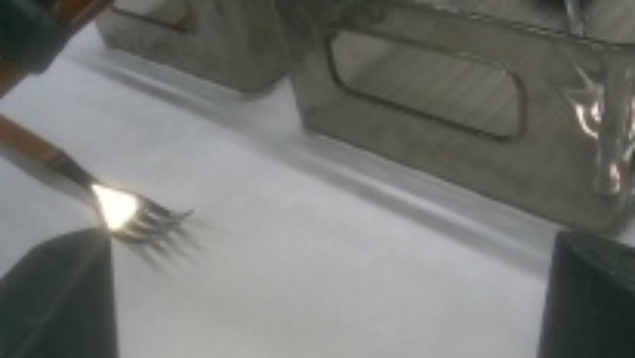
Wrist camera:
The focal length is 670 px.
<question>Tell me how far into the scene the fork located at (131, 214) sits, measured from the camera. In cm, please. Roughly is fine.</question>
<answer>About 29 cm</answer>
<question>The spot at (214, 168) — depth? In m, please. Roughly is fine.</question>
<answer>About 0.31 m</answer>
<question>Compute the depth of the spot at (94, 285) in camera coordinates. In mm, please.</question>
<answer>About 85 mm</answer>
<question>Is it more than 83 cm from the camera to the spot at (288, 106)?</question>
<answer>No</answer>
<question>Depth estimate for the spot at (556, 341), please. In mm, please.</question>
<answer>About 98 mm</answer>
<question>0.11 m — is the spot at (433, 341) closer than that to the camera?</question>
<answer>No</answer>
